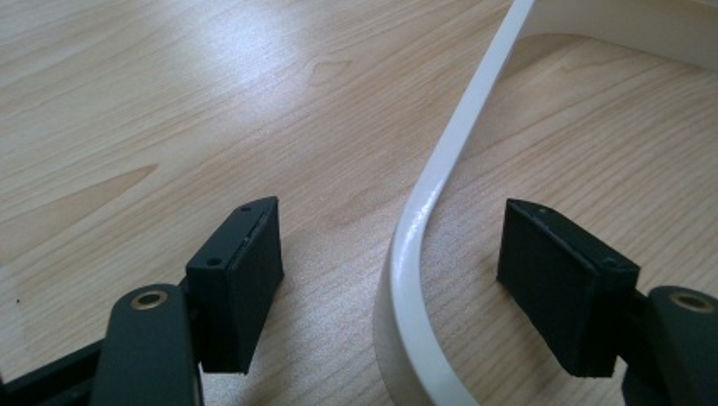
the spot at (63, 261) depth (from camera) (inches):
4.2
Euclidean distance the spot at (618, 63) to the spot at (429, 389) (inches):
6.3
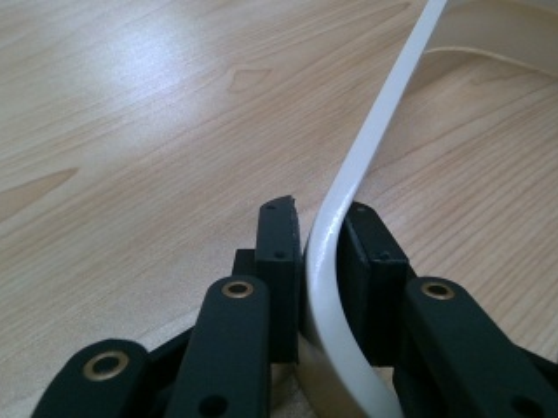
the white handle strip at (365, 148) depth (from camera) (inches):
3.7
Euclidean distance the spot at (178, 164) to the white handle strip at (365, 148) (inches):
2.6
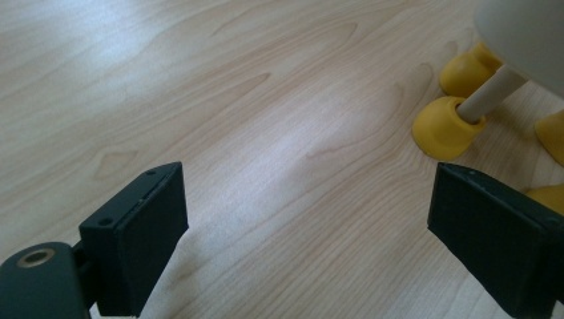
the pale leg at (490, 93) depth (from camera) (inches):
5.7
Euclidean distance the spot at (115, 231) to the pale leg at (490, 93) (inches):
6.7
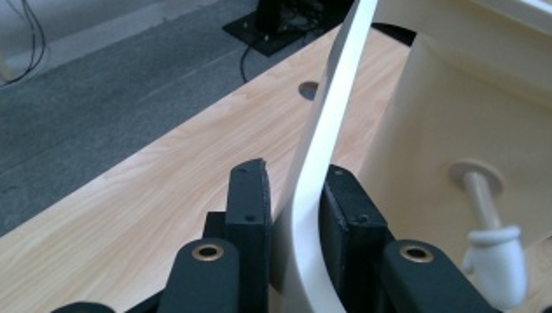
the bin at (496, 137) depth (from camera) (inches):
9.4
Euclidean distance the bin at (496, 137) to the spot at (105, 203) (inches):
15.8
